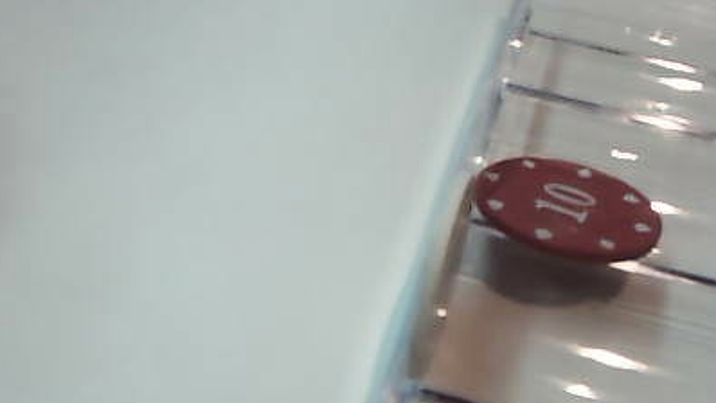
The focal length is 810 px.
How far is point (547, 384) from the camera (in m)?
0.160
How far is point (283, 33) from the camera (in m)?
0.212
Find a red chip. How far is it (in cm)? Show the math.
Location: (571, 211)
Edge pixels: (475, 186), (660, 232)
Apparent size = sqrt((660 - 475)^2 + (232 - 186)^2) = 191 px
Actual size: about 3.8 cm
Depth = focal length * actual size / apparent size = 810 * 3.8 / 191 = 16.1 cm
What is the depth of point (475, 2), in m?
0.222
